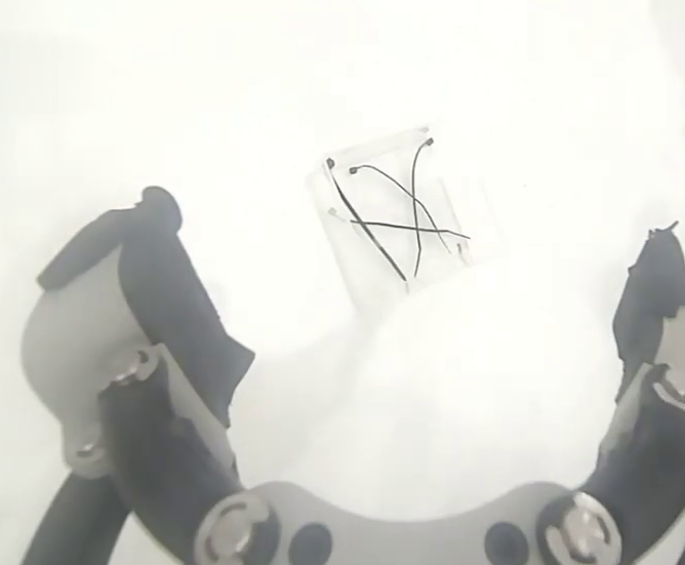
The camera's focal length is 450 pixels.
How far from the camera would you say pixel (222, 353) is in m?
=> 0.114 meters
Tell me how far it is between pixel (560, 168) and pixel (250, 212). In m, please.
=> 0.240 meters
closest to cam between pixel (656, 203) and pixel (290, 134)?
=> Pixel (290, 134)
distance from camera to pixel (662, 113) in m?
=> 0.362 meters
Please compare pixel (560, 168) and pixel (250, 212) and say which is nearer to the camera.
=> Pixel (250, 212)
